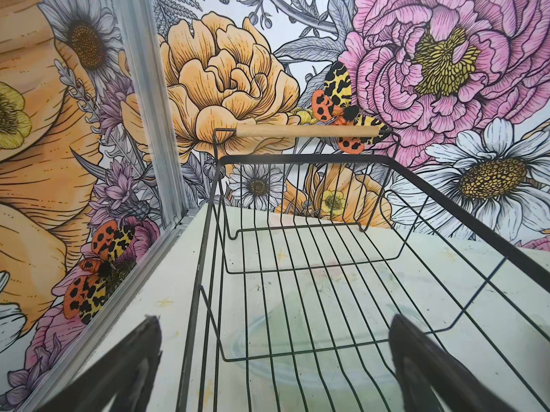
(1) i need the depth for pixel (193,126)
Report lengths in m. Round it.
Solution: I'd estimate 0.46 m.
(2) From the camera, how far is pixel (69,145) (m)? Round it.
Solution: 0.30 m from the camera.
(3) From the camera, how far is pixel (419,312) (m)? Round it.
Solution: Approximately 0.34 m.
(4) Pixel (307,217) vs pixel (144,148): is the first one nearer the camera?
Solution: no
(5) What distance separates pixel (509,128) from the camera (m)? Round it.
Solution: Pixel (509,128) sits about 0.38 m away.
